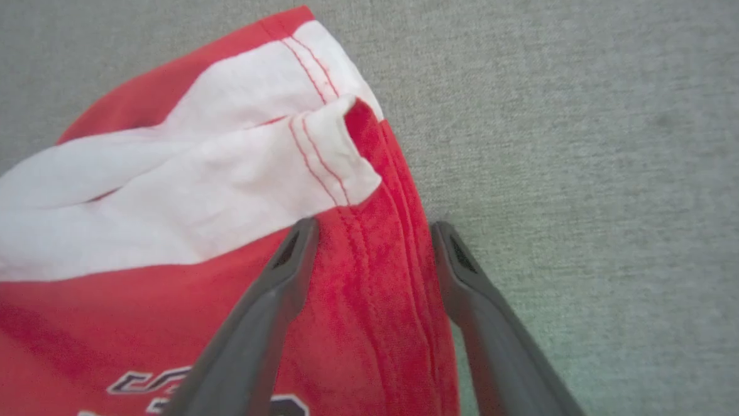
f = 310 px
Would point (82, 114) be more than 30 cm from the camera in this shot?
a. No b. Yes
a.
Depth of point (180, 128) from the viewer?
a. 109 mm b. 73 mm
a.
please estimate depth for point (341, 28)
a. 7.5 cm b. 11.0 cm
b.
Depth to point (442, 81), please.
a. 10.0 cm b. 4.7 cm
a.
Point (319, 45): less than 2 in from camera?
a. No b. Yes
a.
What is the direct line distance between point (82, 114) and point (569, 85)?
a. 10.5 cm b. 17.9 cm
b.
